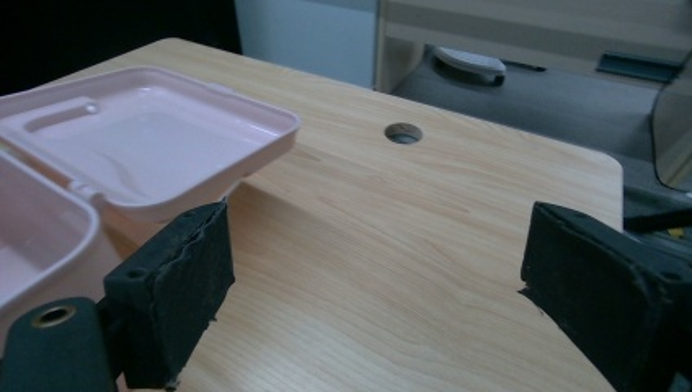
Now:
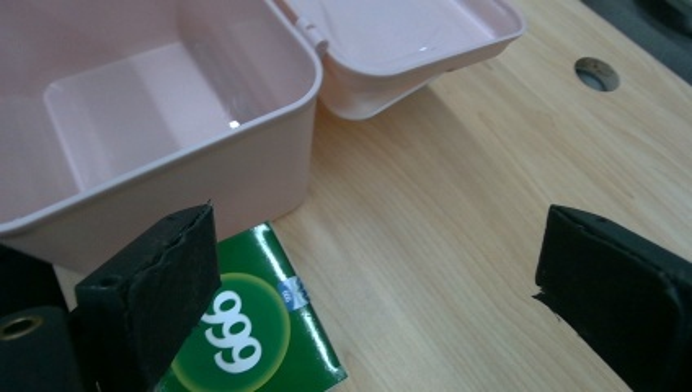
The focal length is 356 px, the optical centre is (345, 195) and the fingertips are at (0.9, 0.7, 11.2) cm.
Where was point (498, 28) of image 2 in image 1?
[282, 127]
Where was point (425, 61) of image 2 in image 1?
[210, 174]
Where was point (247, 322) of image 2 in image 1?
out of view
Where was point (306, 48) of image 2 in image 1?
[79, 204]
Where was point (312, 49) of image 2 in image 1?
[86, 203]
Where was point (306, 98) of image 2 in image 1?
[87, 240]
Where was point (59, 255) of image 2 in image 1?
out of view
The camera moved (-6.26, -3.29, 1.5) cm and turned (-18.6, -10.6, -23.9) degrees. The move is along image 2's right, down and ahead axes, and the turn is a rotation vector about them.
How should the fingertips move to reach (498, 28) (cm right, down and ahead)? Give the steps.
Same point in image 1: (282, 127)
Lens distortion: small
With the camera's turn undone = (282, 127) rotated by (18.6, 10.6, 23.9) degrees = (406, -10)
Parallax in x = 406 - 498 = -92 px
Pixels from centre = 406 - 345 = 61 px
Depth = (focal length * move right - pixels from centre * move ahead) / parallax = (356 * (-6.26) - 61 * 1.5) / (-92) = (-2228.56 - 91.5) / (-92) = -2320.06 / (-92) = 25.2 cm
Right of the camera = (x - centre x) * depth / focal length = (498 - 345) * 25.2 / 356 = 10.8 cm
Down from the camera = (y - centre y) * depth / focal length = (28 - 195) * 25.2 / 356 = -11.8 cm
From the fingertips = (right, down, depth) - fingertips = (10.8, -11.8, 25.2) - (0.9, 0.7, 11.2) = (9.9, -12.5, 14.0) cm
Would closing now pinch that exact spot? no
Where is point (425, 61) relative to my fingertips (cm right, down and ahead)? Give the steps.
Same point in image 1: (210, 174)
Lens distortion: small
With the camera's turn undone = (210, 174) rotated by (18.6, 10.6, 23.9) degrees = (316, 15)
Parallax in x = 316 - 425 = -109 px
Pixels from centre = 316 - 345 = -29 px
Depth = (focal length * move right - pixels from centre * move ahead) / parallax = (356 * (-6.26) - (-29) * 1.5) / (-109) = (-2228.56 - (-43.5)) / (-109) = -2185.06 / (-109) = 20.0 cm
Right of the camera = (x - centre x) * depth / focal length = (425 - 345) * 20.0 / 356 = 4.5 cm
Down from the camera = (y - centre y) * depth / focal length = (61 - 195) * 20.0 / 356 = -7.5 cm
From the fingertips = (right, down, depth) - fingertips = (4.5, -7.5, 20.0) - (0.9, 0.7, 11.2) = (3.6, -8.2, 8.8) cm
Would closing now pinch that exact spot? no
